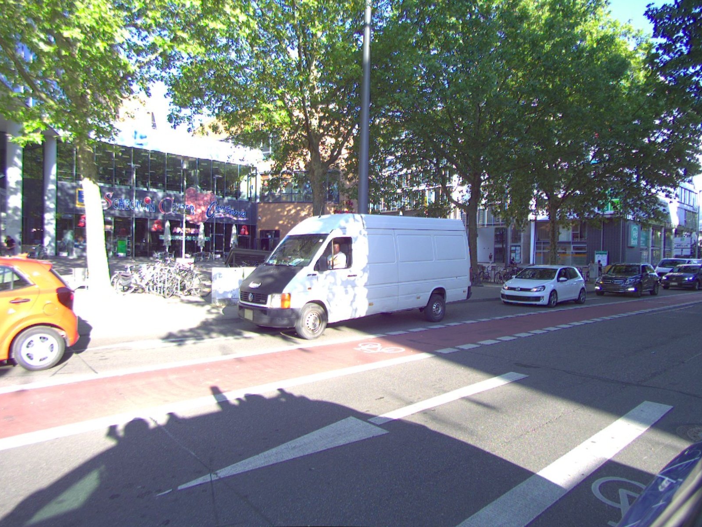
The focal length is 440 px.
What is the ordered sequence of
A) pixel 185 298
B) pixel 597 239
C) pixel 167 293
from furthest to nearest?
pixel 597 239 → pixel 167 293 → pixel 185 298

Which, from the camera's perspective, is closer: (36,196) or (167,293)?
(167,293)

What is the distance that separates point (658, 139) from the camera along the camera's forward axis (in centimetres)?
2863

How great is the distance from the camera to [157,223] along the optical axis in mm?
38971

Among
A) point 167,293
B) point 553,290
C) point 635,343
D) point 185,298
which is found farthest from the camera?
point 553,290

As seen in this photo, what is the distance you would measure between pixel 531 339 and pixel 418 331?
217cm

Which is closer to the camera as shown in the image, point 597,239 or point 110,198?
point 110,198

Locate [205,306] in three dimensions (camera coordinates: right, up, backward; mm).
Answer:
(-3858, -1094, -11262)

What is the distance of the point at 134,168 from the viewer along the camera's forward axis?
120 ft

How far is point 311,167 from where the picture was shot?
18.7m

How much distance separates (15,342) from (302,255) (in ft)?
19.1

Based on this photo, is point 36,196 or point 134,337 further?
point 36,196

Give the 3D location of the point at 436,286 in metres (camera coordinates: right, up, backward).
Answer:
(2.21, -0.59, -11.52)

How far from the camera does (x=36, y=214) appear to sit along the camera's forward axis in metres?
32.8

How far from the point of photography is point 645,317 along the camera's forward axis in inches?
494

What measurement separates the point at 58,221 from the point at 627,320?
38.0 m

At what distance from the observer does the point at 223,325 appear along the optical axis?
30.9 feet

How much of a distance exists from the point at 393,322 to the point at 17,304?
24.8 ft

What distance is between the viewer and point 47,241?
32.5 m

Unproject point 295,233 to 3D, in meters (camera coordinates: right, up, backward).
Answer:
(-1.21, 0.61, -9.31)

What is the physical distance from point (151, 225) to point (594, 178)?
36607 millimetres

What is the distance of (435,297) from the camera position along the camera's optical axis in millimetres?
11008

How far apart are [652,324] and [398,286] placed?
6.34 m
